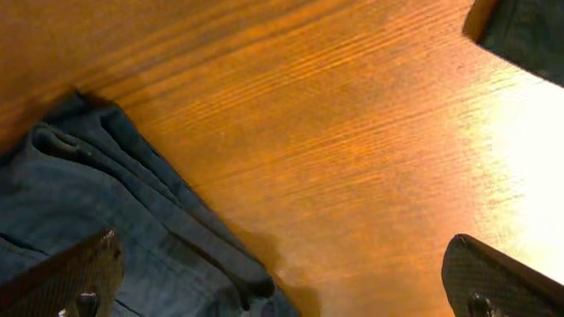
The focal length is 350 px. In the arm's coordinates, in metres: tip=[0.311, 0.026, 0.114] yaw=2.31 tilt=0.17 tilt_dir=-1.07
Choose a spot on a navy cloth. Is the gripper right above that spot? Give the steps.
Navy cloth: pixel (84, 182)
Where the gripper would land: (318, 102)
Error right in the image ≈ -0.171 m
Error up in the image ≈ -0.072 m
Image right, in the arm's axes = (cos(yaw), sin(yaw)) = (cos(2.31), sin(2.31)) = (-0.674, 0.739)
Image up, in the arm's axes = (-sin(yaw), cos(yaw)) = (-0.739, -0.674)
Move = error right × image right + error up × image up = -0.171 × (-0.674, 0.739) + (-0.072) × (-0.739, -0.674) = (0.168, -0.078) m
Target = tip + move = (0.311, 0.026) + (0.168, -0.078) = (0.479, -0.052) m
Length of the move = √(0.168² + (-0.078)²) = 0.185 m
Lined up (within 0.02 m)? 0.185 ≥ 0.02, so no
